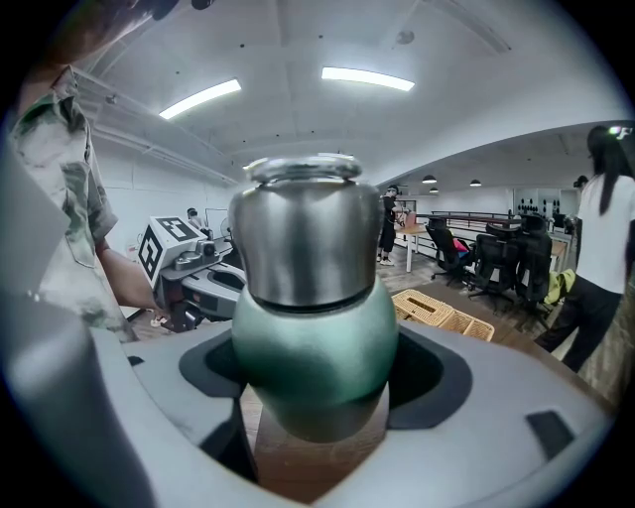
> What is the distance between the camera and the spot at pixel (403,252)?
3.93 m.
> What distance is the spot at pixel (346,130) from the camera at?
4.14 m.
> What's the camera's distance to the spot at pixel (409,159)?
3.50 m.
